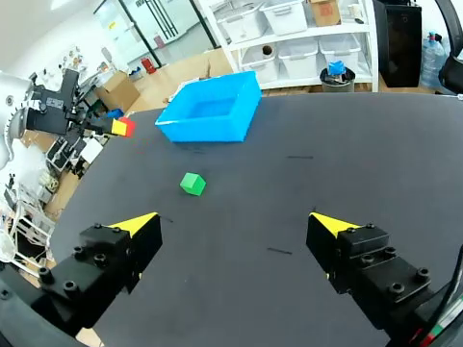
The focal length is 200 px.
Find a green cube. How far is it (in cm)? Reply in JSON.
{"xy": [193, 182], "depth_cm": 35.3}
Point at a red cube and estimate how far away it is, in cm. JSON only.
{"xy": [129, 127], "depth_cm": 32.5}
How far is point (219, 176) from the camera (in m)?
0.379
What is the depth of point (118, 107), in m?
3.009
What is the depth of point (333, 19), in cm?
104.4
